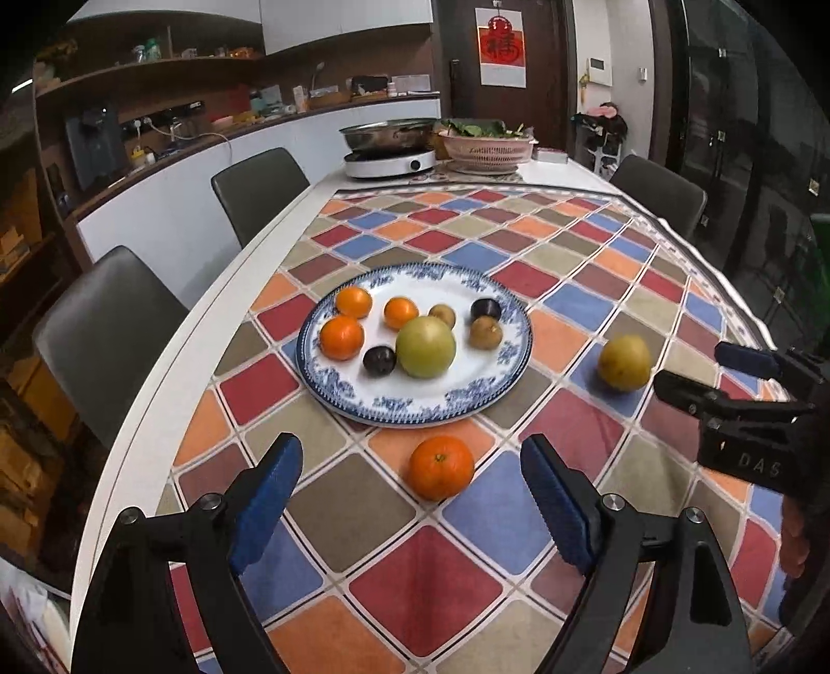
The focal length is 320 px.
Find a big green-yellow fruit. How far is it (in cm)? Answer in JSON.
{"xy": [426, 346], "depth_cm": 24.0}
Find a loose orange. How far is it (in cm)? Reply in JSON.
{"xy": [441, 467], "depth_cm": 17.7}
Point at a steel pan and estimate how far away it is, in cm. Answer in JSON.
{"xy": [389, 140], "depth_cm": 65.7}
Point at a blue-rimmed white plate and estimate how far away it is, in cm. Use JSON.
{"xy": [415, 405], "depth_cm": 23.5}
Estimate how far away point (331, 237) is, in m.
0.495
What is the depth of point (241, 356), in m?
0.306
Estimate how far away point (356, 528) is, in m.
0.181
